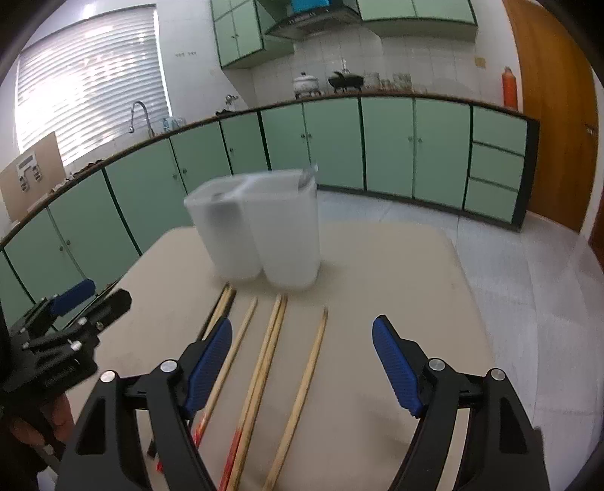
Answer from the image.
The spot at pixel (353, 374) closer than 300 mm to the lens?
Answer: Yep.
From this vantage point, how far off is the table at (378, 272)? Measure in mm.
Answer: 280 mm.
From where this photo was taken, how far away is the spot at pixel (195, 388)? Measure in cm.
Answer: 6.4 cm.
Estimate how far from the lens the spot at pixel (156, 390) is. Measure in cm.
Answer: 5.5 cm.
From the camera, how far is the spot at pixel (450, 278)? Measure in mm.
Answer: 247 mm.
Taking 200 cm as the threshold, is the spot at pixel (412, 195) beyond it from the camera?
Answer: Nope.
